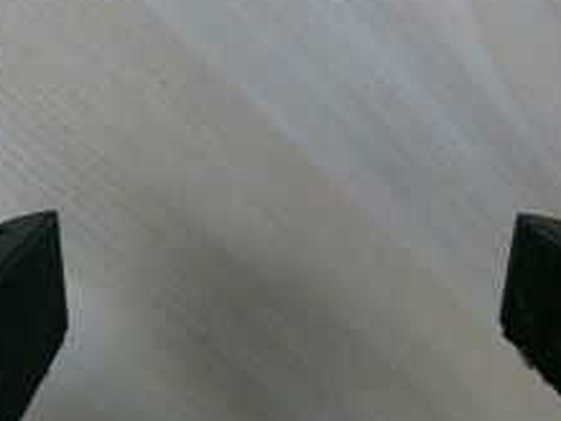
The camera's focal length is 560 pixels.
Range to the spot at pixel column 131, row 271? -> 13.2 cm
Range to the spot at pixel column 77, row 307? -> 13.0 cm
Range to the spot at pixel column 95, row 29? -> 12.3 cm
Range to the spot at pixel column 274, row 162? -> 13.7 cm
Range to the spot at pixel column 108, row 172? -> 12.8 cm
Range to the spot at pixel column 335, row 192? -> 14.2 cm
